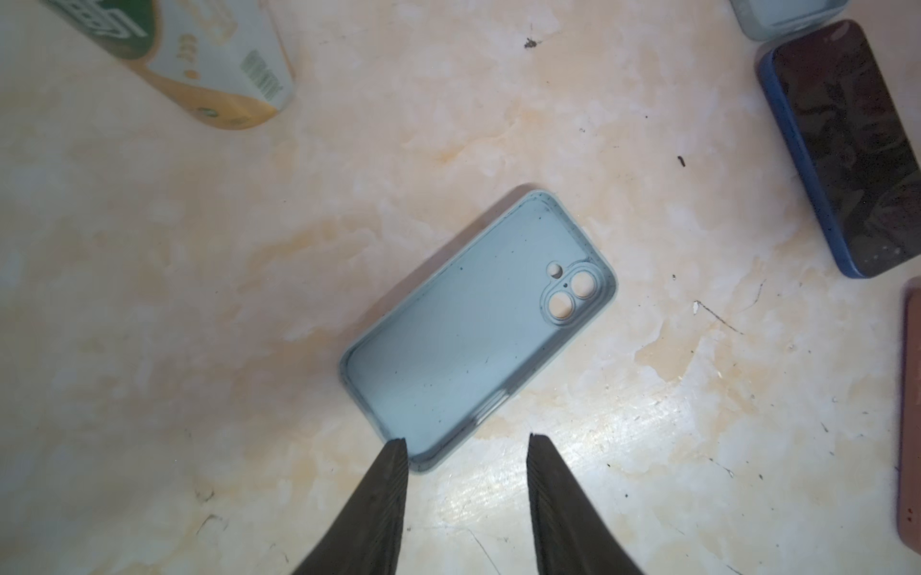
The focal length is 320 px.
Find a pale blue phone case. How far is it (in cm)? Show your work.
Location: (474, 343)
Opposite edges: (369, 420), (577, 226)
Size in pixels = sqrt((577 - 369)^2 + (420 - 226)^2) = 284 px
True size ≈ 15.3 cm
Distance = focal length * true size / size in pixels = 320 * 15.3 / 284 = 17.2 cm
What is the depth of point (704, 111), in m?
0.20
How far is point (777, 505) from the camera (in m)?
0.19
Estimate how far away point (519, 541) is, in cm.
17.4
